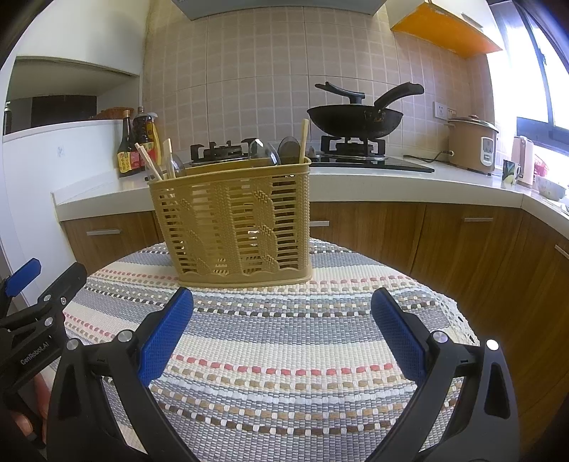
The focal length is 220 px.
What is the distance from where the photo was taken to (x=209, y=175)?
20.4 cm

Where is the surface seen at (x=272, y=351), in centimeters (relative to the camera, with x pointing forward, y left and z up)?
(17.9, 1.1, -11.0)

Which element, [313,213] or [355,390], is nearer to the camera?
[355,390]

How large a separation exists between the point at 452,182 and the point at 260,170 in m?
0.414

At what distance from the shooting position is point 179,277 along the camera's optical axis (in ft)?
0.887

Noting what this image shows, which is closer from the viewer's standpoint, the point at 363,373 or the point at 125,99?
the point at 363,373

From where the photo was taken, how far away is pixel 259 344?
7.40 inches

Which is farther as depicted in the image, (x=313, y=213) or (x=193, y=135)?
(x=193, y=135)

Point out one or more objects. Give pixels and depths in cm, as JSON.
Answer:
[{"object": "yellow basket", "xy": [231, 220], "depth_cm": 22.7}, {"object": "woven table mat", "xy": [285, 355], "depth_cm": 17.4}, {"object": "black wok", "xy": [354, 121], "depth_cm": 51.8}]

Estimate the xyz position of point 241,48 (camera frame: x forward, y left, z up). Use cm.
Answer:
(70.1, 18.7, 80.3)

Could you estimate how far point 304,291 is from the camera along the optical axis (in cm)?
25.3

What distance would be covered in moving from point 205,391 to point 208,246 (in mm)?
158

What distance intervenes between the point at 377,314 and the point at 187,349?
18.0 cm

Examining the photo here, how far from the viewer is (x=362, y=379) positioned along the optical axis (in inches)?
5.63

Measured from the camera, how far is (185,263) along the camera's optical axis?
0.258m

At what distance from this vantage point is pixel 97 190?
1.474 ft

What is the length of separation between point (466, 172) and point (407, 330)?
813 millimetres

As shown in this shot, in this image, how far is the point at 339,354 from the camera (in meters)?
0.171
